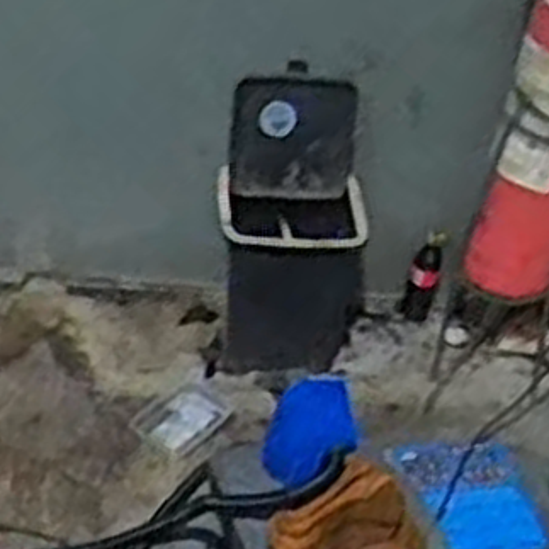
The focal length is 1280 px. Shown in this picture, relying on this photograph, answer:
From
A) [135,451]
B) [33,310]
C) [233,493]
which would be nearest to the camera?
[233,493]

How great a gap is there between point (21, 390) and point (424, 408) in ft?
2.205

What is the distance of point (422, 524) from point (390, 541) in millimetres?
78

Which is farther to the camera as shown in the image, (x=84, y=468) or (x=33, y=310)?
(x=33, y=310)

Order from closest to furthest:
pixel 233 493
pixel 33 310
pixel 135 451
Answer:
pixel 233 493 < pixel 135 451 < pixel 33 310

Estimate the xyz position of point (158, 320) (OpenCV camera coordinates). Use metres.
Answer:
(-0.203, 0.081, 2.246)

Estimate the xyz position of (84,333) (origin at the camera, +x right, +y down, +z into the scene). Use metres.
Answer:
(-0.325, 0.101, 2.183)

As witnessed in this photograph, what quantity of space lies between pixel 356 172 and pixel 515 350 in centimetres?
41.3

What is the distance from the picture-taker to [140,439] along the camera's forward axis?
2010mm

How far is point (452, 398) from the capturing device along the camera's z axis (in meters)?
2.156

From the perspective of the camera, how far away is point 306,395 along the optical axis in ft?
5.283

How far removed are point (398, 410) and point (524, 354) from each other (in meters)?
0.234

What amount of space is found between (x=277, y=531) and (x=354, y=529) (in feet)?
0.325

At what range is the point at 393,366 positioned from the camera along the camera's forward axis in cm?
217.2

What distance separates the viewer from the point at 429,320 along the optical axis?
225.4 centimetres

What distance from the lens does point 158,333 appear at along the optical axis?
2.211 m

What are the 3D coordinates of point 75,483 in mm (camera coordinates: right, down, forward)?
(-305, 320, 1940)

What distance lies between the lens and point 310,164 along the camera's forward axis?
6.940ft

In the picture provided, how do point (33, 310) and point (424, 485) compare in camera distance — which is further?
point (33, 310)

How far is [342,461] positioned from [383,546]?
0.124 metres

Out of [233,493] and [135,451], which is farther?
[135,451]

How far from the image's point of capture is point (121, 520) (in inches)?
73.76

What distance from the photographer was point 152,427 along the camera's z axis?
2.017 meters
